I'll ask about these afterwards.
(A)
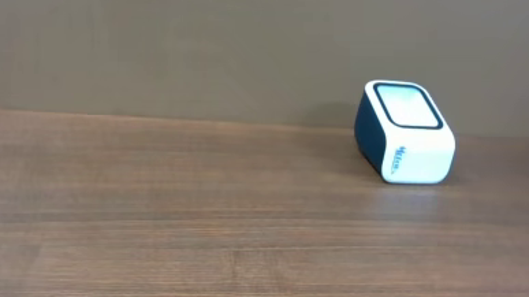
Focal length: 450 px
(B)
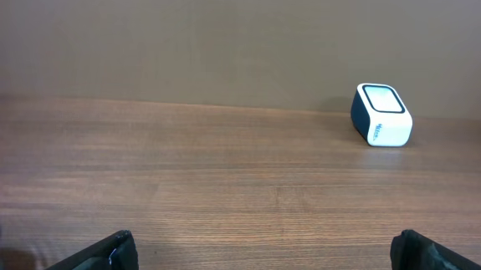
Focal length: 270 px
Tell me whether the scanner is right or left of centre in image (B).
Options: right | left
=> right
